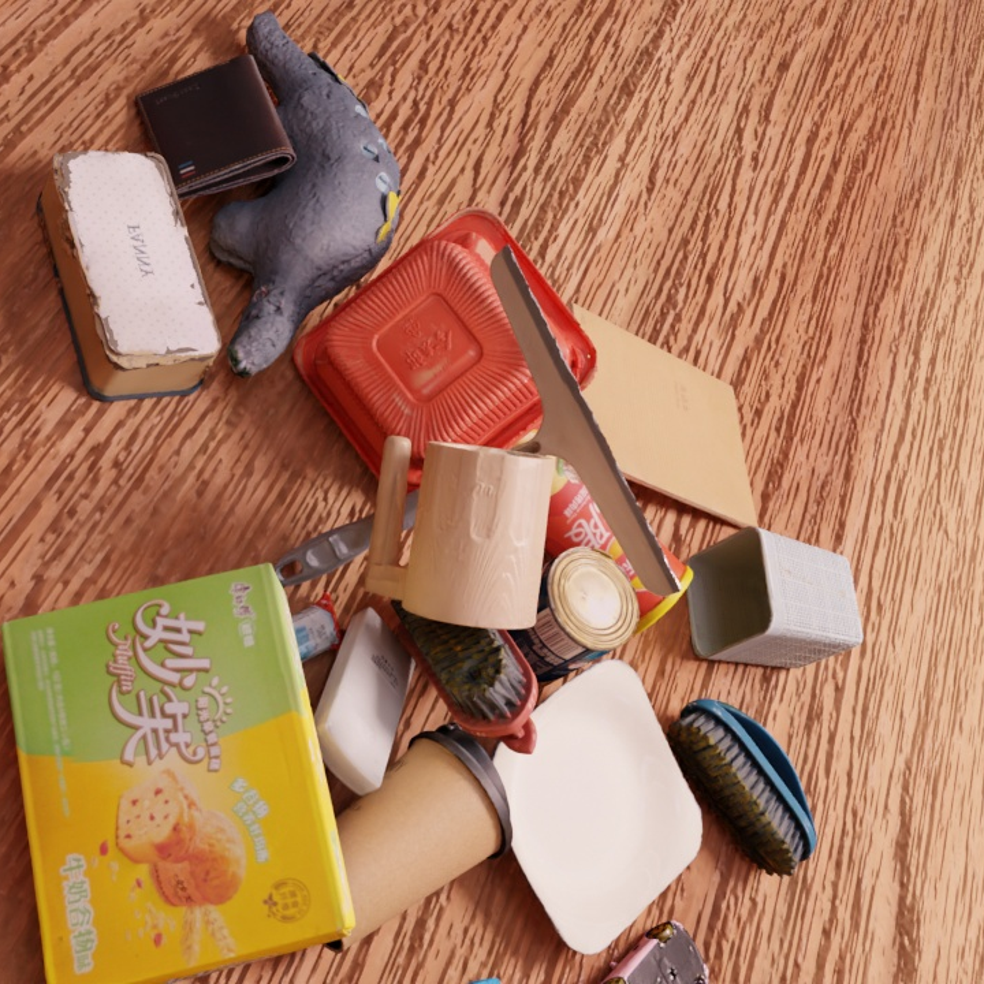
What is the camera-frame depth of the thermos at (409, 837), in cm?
77.5
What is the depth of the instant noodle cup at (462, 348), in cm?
88.5
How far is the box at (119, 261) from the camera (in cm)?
86.2
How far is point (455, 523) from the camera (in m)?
0.740
